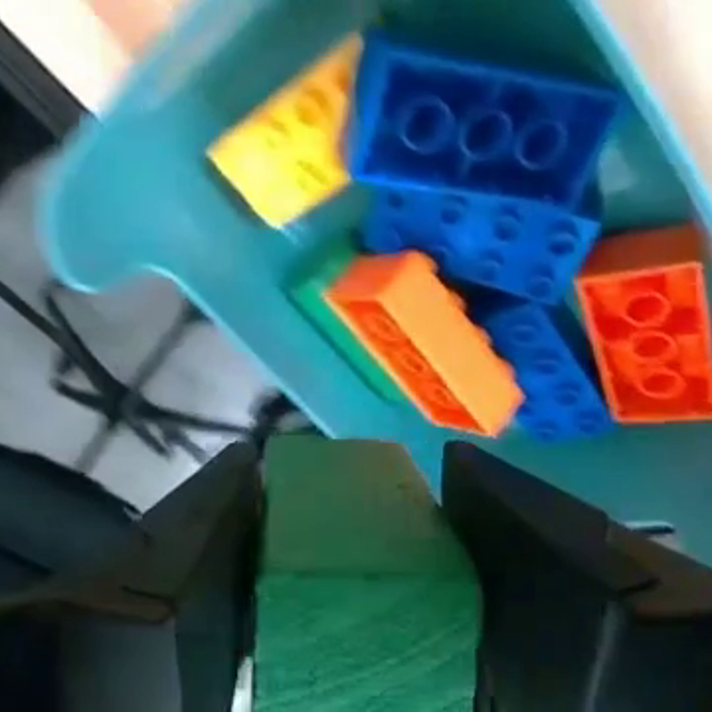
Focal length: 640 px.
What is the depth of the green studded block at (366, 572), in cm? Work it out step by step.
Physical size ≈ 2.7 cm
Edge pixels: (260, 572), (473, 572)
Size in the image = 473 − 260 = 213 px
Depth = focal length × physical size ÷ size in the image = 640 × 2.7 ÷ 213 = 8.1 cm
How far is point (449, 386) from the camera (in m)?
0.213
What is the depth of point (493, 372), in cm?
21.9
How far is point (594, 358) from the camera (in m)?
0.227
